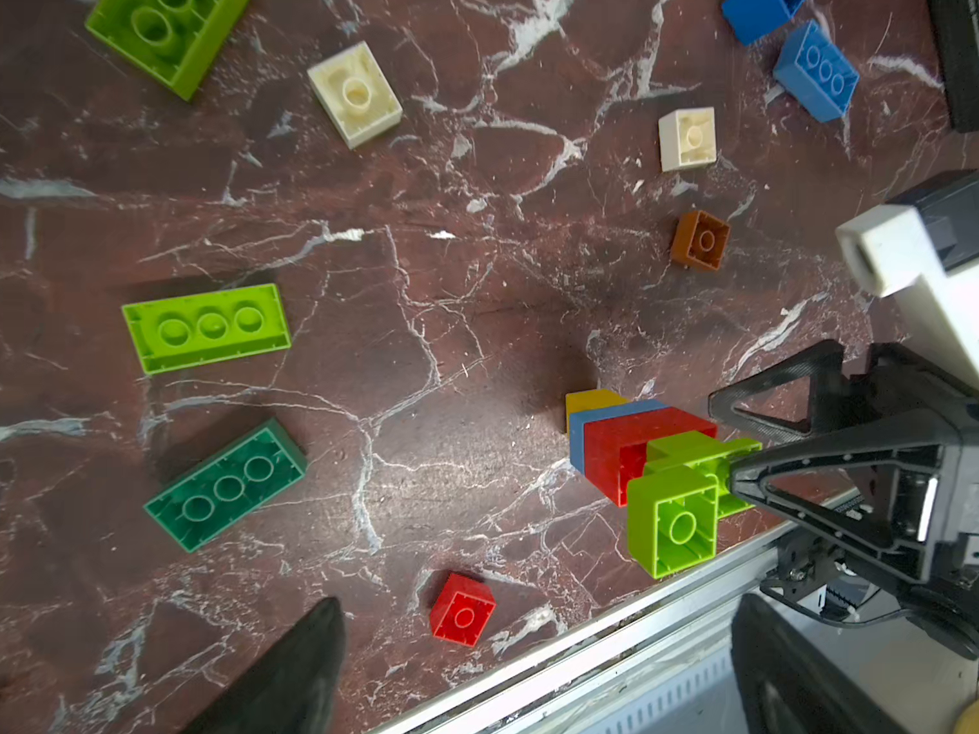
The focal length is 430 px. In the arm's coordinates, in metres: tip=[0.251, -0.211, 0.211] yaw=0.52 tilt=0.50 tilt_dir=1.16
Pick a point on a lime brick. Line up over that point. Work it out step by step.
Lime brick: at (211, 327)
Spot straight below the gripper: (412, 401)
Error right in the image ≈ -0.097 m
Error up in the image ≈ 0.048 m
Image right, in the arm's axes = (cos(yaw), sin(yaw)) = (cos(0.52), sin(0.52)) = (0.868, 0.497)
Image up, in the arm's axes = (-sin(yaw), cos(yaw)) = (-0.497, 0.868)
Move = error right * image right + error up * image up = -0.097 * (0.868, 0.497) + 0.048 * (-0.497, 0.868) = (-0.108, -0.007) m
Target = tip + move = (0.251, -0.211) + (-0.108, -0.007) = (0.143, -0.218) m
Distance to move = sqrt((-0.108)^2 + (-0.007)^2) = 0.108 m
Lined up to begin with (within 0.02 m)? 0.108 >= 0.02, so no
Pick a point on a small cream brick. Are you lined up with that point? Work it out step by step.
Small cream brick: at (356, 96)
Spot straight below the gripper: (412, 401)
Error right in the image ≈ -0.022 m
Error up in the image ≈ 0.153 m
Image right, in the arm's axes = (cos(yaw), sin(yaw)) = (cos(0.52), sin(0.52)) = (0.868, 0.497)
Image up, in the arm's axes = (-sin(yaw), cos(yaw)) = (-0.497, 0.868)
Move = error right * image right + error up * image up = -0.022 * (0.868, 0.497) + 0.153 * (-0.497, 0.868) = (-0.095, 0.122) m
Target = tip + move = (0.251, -0.211) + (-0.095, 0.122) = (0.156, -0.089) m
Distance to move = sqrt((-0.095)^2 + 0.122^2) = 0.155 m
Lined up (within 0.02 m)? 0.155 >= 0.02, so no
